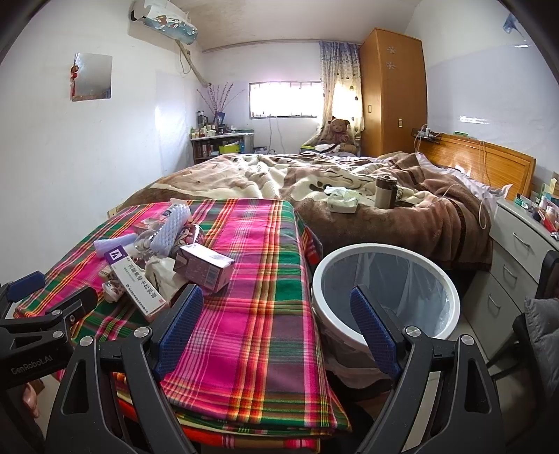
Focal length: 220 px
The white-rimmed bin near x=386, y=295 vs the spot at x=328, y=87: is the first one nearer the camera?
[A] Yes
[B] No
Answer: A
Please report the distance between the lens and the spot at x=242, y=97.
[A] 1.2 m
[B] 2.5 m
[C] 5.2 m
Answer: B
Tell me if the spot at x=303, y=209 is farther away than the spot at x=367, y=71.
[A] No
[B] Yes
Answer: A
From where this photo was taken, how far away is the spot at x=349, y=159?
[A] 0.2 m
[B] 0.5 m
[C] 0.9 m
[D] 1.7 m
Answer: D
